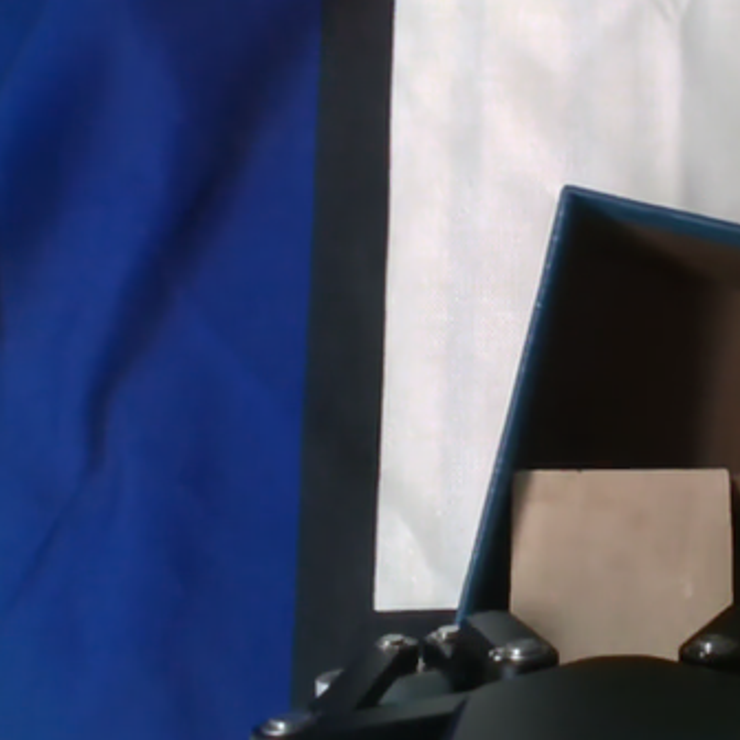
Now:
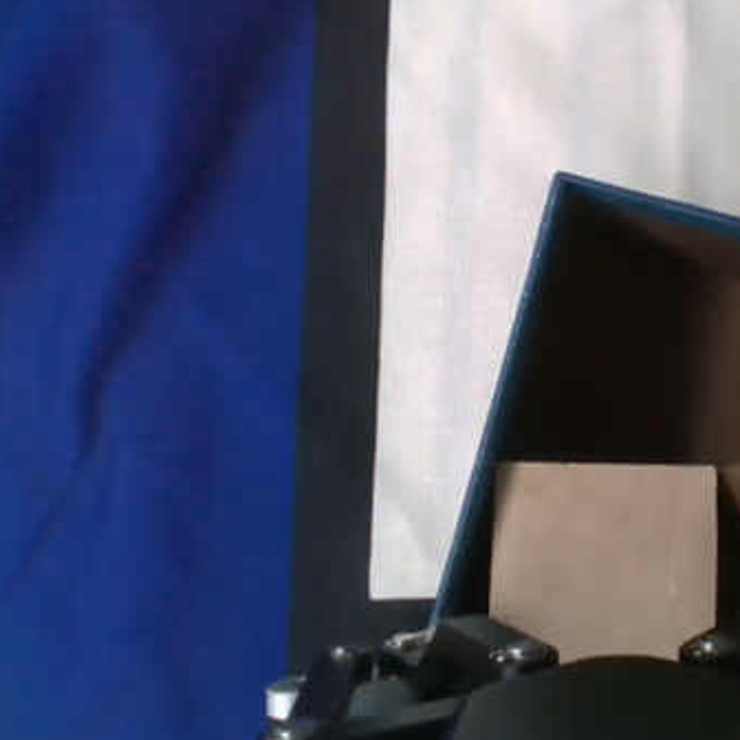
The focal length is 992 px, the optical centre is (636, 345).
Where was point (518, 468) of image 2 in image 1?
[535, 475]
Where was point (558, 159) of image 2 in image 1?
[559, 177]
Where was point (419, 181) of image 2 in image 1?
[423, 198]
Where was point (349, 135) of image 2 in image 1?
[353, 153]
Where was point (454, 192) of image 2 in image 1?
[458, 208]
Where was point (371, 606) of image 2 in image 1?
[375, 617]
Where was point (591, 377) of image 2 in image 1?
[594, 388]
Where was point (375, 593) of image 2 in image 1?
[379, 604]
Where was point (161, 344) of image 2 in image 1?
[166, 359]
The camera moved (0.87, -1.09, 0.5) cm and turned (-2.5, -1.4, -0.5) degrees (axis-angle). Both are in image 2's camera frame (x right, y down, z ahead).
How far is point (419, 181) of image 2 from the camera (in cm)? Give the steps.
Match in image 1: (423, 198)
Lens distortion: small
Corrected for the turn = (423, 198) rotated by (2.5, 1.4, 0.5) degrees = (448, 153)
Disparity in x = 448 - 419 = 29 px
Pixels from centre = 448 - 636 = -188 px
Depth = (focal length * move right - pixels from centre * move ahead) / disparity = (992 * 0.87 - (-188) * 0.5) / 29 = (863.04 - (-94)) / 29 = 957.04 / 29 = 33.0 cm
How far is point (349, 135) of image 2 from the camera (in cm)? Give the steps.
Match in image 1: (353, 153)
Lens distortion: small
Corrected for the turn = (353, 153) rotated by (2.5, 1.4, 0.5) degrees = (378, 107)
Disparity in x = 378 - 349 = 29 px
Pixels from centre = 378 - 636 = -258 px
Depth = (focal length * move right - pixels from centre * move ahead) / disparity = (992 * 0.87 - (-258) * 0.5) / 29 = (863.04 - (-129)) / 29 = 992.04 / 29 = 34.2 cm
